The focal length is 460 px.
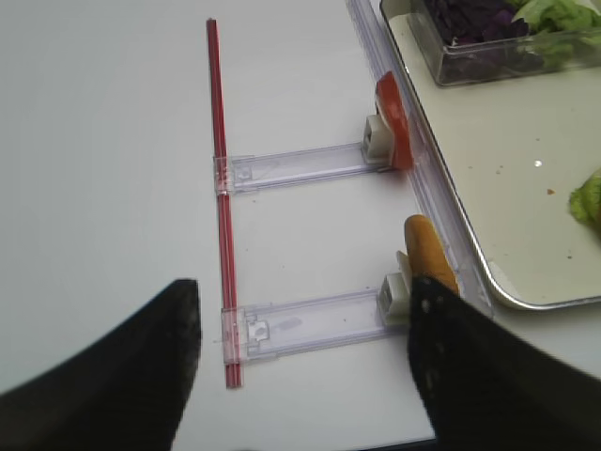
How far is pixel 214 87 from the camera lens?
46.5cm

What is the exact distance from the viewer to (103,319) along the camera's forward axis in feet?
1.11

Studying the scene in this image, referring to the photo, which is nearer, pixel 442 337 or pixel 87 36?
pixel 442 337

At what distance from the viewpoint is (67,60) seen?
49.9 cm

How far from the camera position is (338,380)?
310 mm

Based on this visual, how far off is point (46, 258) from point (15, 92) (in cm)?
21.0

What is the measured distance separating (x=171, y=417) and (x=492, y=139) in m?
0.39

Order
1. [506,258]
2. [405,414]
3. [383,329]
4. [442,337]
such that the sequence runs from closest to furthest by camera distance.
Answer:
[442,337] → [405,414] → [383,329] → [506,258]

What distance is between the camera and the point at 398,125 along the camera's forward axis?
355 millimetres

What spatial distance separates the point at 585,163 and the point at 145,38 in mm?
457

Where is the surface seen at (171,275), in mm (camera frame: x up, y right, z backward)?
(-55, -101, -356)

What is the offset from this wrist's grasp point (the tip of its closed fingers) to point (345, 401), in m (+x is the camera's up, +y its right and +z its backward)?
(-0.101, 0.027, -0.181)

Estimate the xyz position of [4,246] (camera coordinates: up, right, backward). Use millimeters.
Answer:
(-35, -241, -377)

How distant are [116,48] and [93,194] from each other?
0.634 feet

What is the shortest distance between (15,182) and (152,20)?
24.1 centimetres

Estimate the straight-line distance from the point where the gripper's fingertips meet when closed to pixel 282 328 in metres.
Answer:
0.22

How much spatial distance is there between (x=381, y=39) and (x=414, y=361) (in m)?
0.44

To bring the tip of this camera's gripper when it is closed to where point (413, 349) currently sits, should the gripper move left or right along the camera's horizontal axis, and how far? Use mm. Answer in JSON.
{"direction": "right", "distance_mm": 27}

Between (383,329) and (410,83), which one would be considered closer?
(383,329)

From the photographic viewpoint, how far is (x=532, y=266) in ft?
1.14

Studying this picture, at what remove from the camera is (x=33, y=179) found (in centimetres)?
41.2

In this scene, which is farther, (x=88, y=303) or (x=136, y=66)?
(x=136, y=66)

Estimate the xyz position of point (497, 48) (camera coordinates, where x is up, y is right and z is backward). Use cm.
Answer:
(14.2, 17.9, -42.4)

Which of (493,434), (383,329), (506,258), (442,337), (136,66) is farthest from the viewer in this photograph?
(136,66)

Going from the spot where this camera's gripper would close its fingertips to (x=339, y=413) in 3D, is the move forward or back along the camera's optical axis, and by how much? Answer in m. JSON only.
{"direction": "forward", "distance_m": 0.177}

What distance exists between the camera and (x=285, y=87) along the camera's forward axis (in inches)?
18.20

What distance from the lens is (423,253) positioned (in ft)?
0.86
